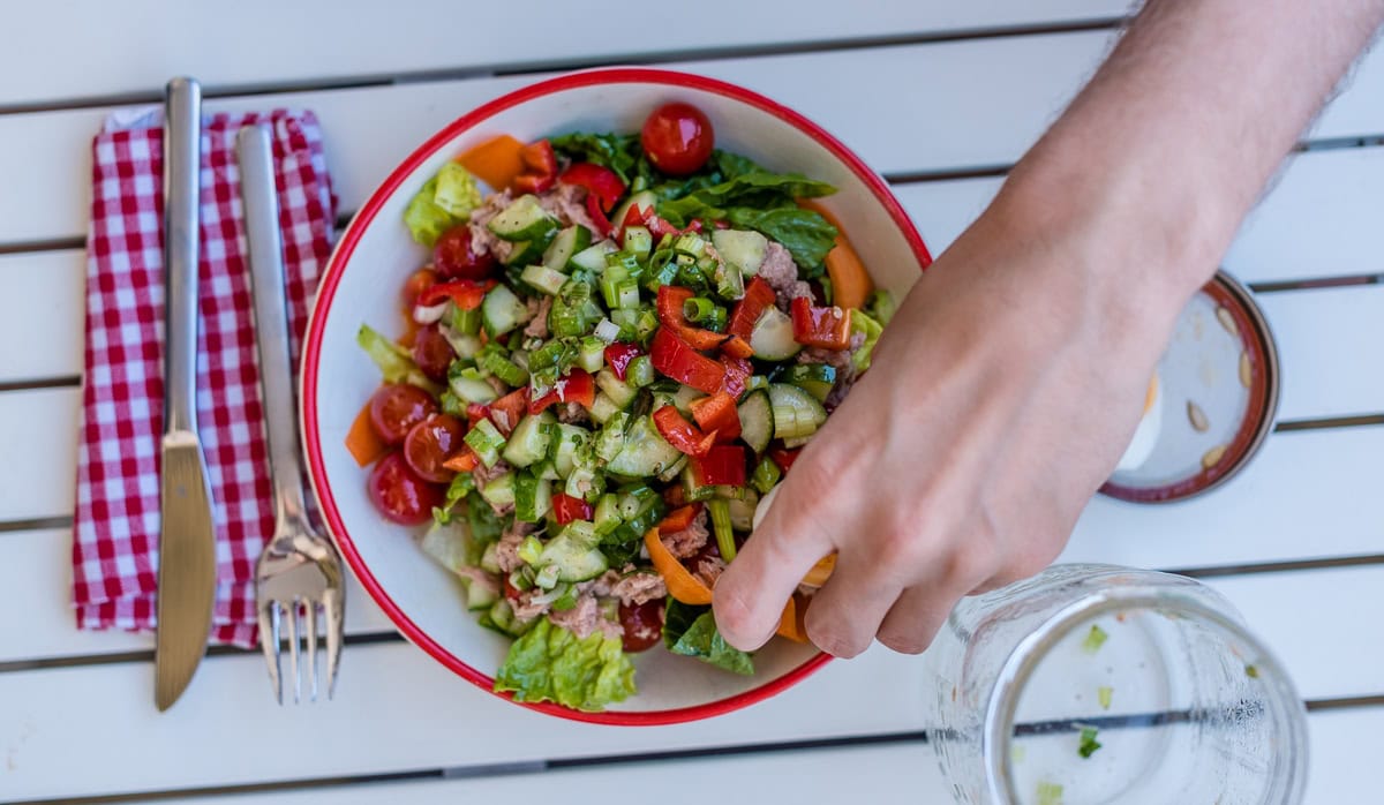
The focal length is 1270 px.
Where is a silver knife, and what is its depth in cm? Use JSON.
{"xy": [181, 415], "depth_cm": 45.2}
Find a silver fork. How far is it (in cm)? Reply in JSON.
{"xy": [293, 541], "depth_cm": 45.1}
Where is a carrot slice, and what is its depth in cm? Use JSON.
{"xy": [843, 264], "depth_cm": 44.0}
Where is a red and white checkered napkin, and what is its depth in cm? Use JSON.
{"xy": [217, 368], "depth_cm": 46.1}
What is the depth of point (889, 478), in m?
0.33
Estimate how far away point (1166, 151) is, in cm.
33.0
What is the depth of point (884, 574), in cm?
33.7
